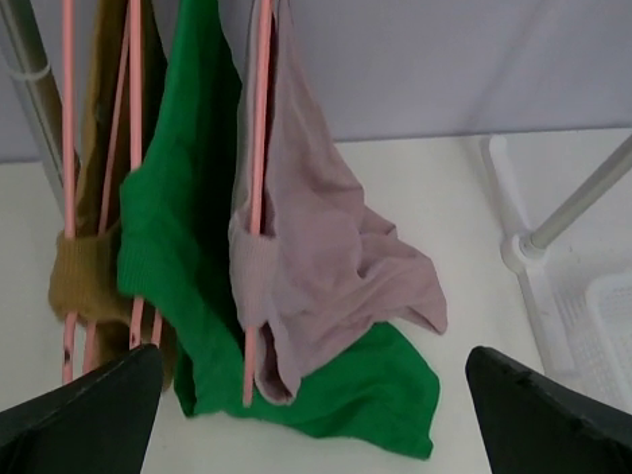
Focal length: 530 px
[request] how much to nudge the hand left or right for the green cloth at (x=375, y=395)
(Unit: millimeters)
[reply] Lining my fingers up with the green cloth at (x=375, y=395) takes a sideways move of 55 mm right.
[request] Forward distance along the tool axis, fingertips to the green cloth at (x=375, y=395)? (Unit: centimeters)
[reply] The gripper's remaining advance to be level with the green cloth at (x=375, y=395) is 20.0 cm.
